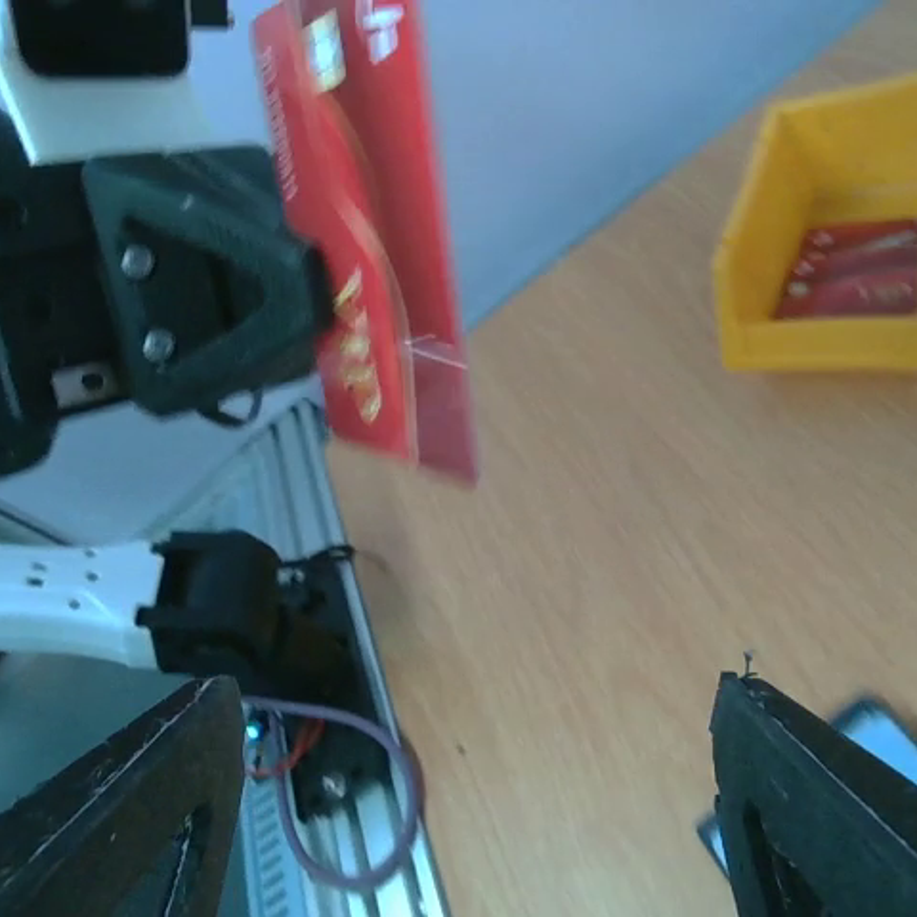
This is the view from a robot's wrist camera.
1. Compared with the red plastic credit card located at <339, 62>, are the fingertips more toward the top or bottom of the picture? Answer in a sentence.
The fingertips are closer to the bottom edge than the red plastic credit card located at <339, 62>.
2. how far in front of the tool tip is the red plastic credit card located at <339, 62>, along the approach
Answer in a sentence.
Depth-wise, along the approach, the red plastic credit card located at <339, 62> lies in front of the fingers by 7 cm.
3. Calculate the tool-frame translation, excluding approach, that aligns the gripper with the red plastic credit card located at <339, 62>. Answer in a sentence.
In gripper coordinates, pointing the fingers straight at the red plastic credit card located at <339, 62> calls for a shift of 2 cm left and 8 cm up.
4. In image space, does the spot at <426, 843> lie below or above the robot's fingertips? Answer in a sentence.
The spot at <426, 843> appears below the robot's fingertips in the photo.
